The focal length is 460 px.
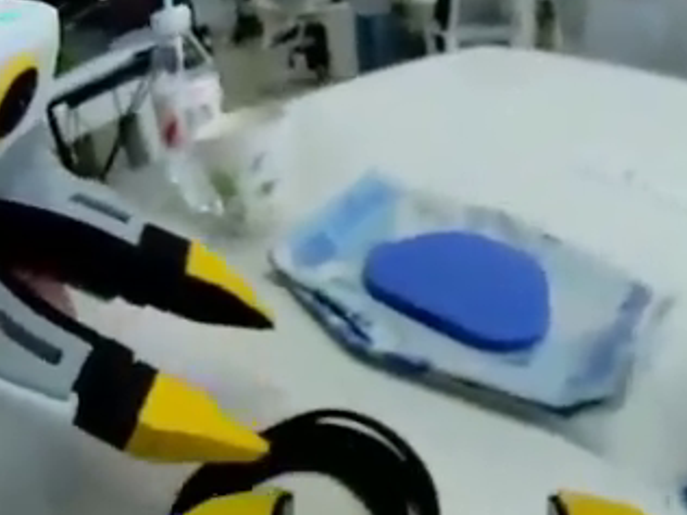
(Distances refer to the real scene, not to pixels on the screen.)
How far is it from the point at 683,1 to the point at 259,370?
1193 mm

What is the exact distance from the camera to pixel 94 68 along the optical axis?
19.82 inches

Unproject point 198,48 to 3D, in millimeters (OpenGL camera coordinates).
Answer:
(-124, 173, -343)

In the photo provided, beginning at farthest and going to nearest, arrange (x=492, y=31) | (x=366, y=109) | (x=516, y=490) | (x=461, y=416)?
(x=492, y=31)
(x=366, y=109)
(x=461, y=416)
(x=516, y=490)

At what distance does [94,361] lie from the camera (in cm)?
12.3

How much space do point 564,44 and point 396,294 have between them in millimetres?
2598

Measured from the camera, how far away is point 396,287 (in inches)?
9.59

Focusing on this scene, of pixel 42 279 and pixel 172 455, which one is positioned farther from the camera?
pixel 42 279

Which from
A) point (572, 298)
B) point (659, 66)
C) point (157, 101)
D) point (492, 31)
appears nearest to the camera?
point (572, 298)

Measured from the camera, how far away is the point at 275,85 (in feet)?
13.910

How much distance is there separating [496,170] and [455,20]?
252.0 centimetres

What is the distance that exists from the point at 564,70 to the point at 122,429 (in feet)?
2.715

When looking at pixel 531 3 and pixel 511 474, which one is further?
pixel 531 3

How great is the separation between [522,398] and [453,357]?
0.040 meters

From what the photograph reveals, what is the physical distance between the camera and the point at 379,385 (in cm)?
20.4

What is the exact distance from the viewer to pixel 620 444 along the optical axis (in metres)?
0.151

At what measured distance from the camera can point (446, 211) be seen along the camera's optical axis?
0.971ft

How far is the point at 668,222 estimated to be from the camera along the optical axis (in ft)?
0.898

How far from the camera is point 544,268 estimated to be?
0.237 m

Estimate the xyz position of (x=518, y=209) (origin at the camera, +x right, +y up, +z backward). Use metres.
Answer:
(0.125, 0.036, -0.315)

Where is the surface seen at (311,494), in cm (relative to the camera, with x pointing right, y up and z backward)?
(-1.5, -9.1, -16.3)

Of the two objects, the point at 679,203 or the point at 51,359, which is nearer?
the point at 51,359

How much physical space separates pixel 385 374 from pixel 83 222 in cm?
14.6
